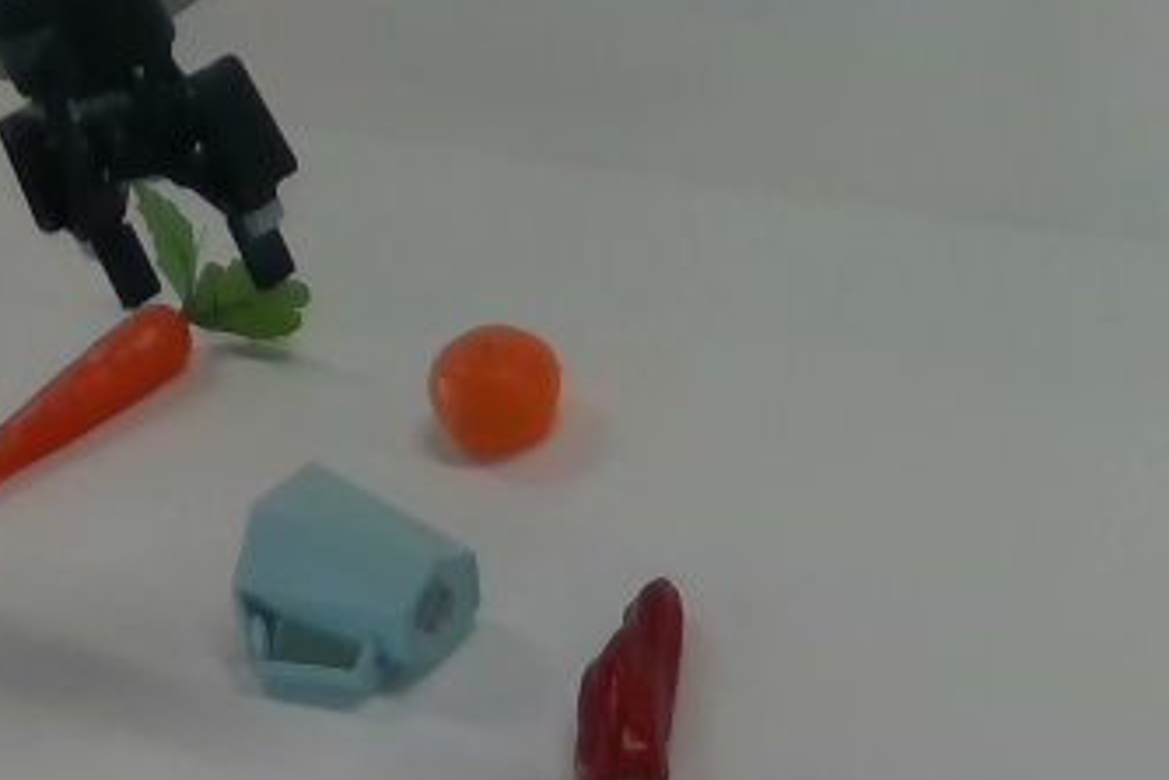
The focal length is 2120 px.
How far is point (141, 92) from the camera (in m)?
0.935
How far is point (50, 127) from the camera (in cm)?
97.7
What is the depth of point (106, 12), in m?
0.918
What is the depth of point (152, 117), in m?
0.939
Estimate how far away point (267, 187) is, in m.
0.936
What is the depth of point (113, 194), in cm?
99.6
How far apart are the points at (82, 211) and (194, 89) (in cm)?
11.6
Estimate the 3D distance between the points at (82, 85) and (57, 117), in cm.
5.6
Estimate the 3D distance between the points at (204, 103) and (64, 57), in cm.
6.3
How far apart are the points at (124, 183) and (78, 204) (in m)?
0.035
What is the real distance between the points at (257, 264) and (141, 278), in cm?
9.4
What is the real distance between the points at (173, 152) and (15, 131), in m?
0.097
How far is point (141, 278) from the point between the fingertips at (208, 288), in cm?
4.4
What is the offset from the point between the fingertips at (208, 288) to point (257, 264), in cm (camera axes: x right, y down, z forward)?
3.2, -1.1, -4.0
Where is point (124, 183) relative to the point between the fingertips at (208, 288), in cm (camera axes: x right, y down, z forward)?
-3.2, -4.8, -2.4
